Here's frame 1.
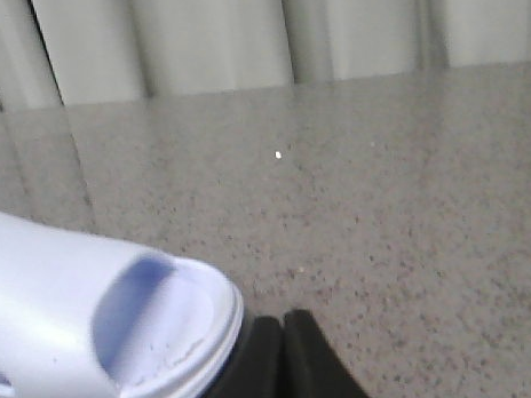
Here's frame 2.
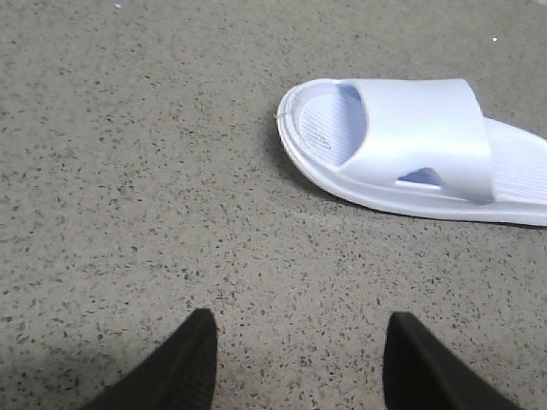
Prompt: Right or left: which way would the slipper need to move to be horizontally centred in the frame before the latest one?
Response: right

